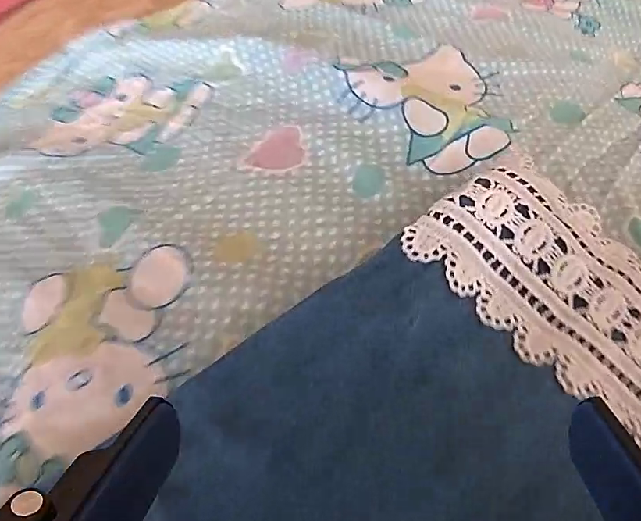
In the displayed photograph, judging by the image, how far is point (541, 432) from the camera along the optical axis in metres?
0.137

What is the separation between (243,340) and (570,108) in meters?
0.225

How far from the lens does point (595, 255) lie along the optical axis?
0.160 meters

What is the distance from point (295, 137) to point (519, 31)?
193mm

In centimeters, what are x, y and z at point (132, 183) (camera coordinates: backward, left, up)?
(-24.0, 10.1, 4.1)

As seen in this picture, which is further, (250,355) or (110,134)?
(110,134)

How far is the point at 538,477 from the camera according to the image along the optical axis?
0.129m

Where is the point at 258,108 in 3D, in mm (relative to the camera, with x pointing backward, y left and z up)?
(-265, 36, 87)

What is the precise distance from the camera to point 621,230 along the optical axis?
19.1 centimetres

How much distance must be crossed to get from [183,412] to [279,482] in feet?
0.133

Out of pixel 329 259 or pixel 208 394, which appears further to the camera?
pixel 329 259

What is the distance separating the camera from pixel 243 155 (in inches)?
9.61

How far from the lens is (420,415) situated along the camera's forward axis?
145 millimetres

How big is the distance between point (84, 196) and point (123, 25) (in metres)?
0.165

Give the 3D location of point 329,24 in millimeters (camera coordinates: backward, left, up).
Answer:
(-308, -3, 164)

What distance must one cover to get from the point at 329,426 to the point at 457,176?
13.3 centimetres

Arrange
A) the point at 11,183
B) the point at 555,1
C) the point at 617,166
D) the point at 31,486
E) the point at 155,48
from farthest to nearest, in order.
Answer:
the point at 555,1 → the point at 155,48 → the point at 11,183 → the point at 617,166 → the point at 31,486

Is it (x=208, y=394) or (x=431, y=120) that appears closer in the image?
(x=208, y=394)

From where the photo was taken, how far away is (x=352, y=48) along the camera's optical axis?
290 mm

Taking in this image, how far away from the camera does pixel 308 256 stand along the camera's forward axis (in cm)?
20.3

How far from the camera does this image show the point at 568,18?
1.037ft

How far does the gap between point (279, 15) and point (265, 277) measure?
8.80 inches

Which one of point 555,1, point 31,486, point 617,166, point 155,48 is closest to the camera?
point 31,486
